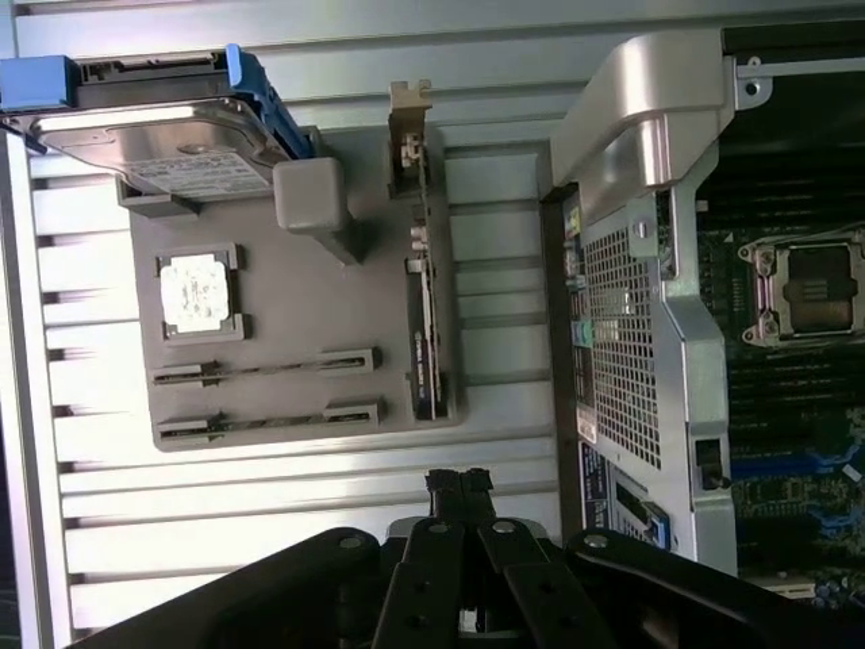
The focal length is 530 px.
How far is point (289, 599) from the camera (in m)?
0.09
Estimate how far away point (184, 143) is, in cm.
24.7
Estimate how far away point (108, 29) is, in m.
0.37
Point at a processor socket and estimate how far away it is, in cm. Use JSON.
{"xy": [808, 277], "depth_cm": 35.2}
